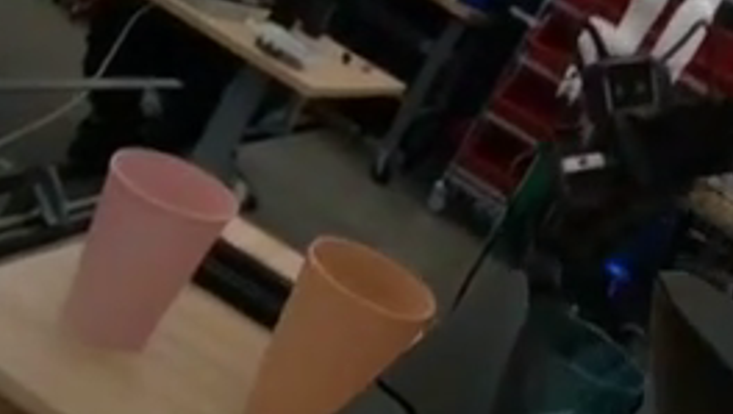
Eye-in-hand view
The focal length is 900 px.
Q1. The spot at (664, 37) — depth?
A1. Around 2.610 m.

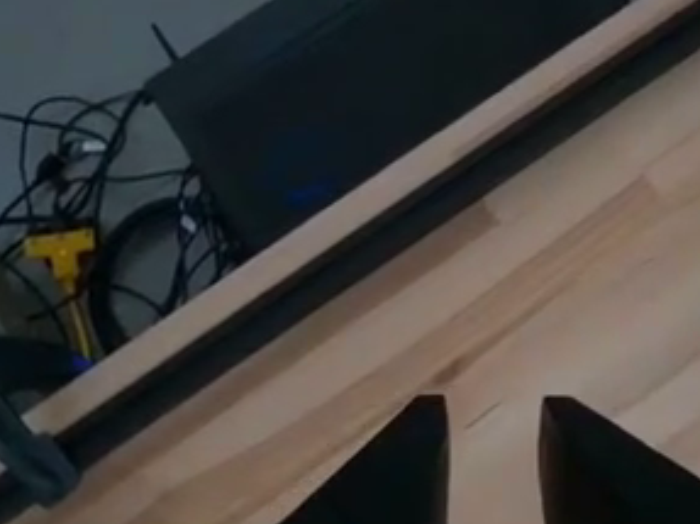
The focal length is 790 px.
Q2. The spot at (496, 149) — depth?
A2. Around 0.410 m.

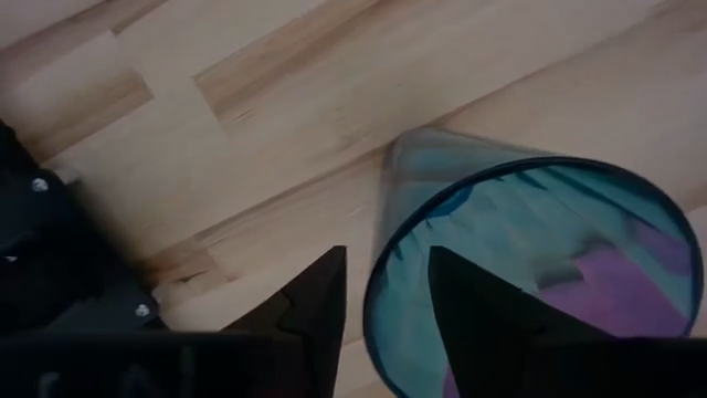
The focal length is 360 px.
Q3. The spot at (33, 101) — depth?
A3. Around 0.232 m.

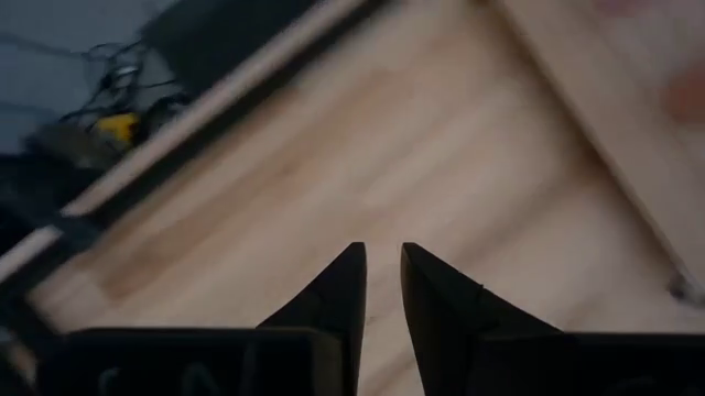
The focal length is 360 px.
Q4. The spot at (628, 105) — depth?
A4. Around 0.344 m.

